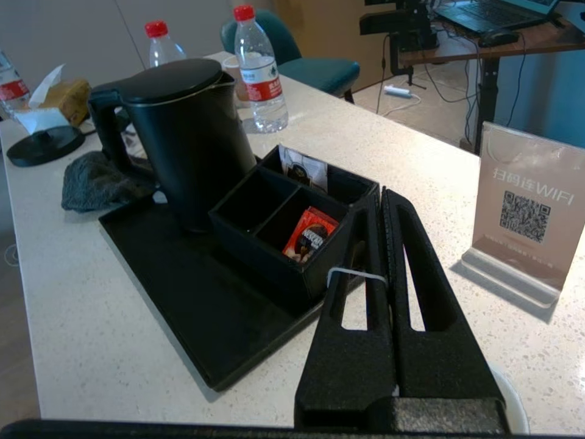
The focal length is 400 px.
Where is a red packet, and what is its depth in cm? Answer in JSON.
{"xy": [315, 226], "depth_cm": 43.4}
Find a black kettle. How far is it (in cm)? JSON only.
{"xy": [175, 98], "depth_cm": 43.2}
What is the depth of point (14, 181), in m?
0.730
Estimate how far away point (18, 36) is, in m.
1.576
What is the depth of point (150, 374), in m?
0.382
